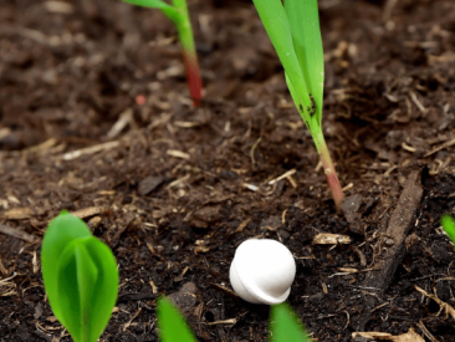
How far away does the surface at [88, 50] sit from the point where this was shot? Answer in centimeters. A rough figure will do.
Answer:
It's 47 centimeters away.
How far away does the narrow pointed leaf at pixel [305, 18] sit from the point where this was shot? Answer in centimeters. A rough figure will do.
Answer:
It's 35 centimeters away.
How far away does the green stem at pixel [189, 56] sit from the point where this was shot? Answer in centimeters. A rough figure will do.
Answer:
It's 41 centimeters away.
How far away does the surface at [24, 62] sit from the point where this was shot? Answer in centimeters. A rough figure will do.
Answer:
It's 47 centimeters away.
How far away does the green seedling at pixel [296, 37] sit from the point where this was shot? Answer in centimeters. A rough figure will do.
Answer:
It's 35 centimeters away.
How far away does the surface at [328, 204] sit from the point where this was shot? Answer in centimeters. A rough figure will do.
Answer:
It's 38 centimeters away.
